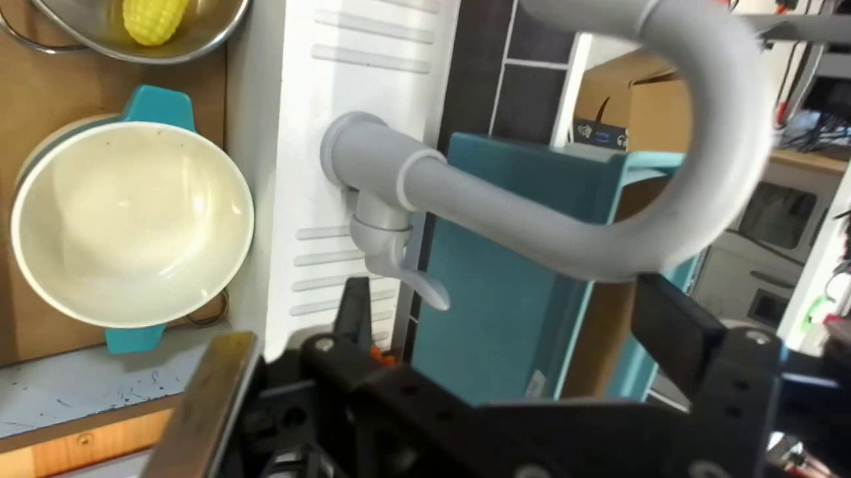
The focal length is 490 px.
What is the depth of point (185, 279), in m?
0.324
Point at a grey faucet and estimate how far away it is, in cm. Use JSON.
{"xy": [519, 206], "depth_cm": 20.3}
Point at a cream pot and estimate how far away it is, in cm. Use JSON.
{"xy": [133, 226], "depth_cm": 31.8}
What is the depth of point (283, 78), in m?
0.269
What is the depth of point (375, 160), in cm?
27.2
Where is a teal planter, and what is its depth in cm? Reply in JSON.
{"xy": [479, 332], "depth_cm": 28.9}
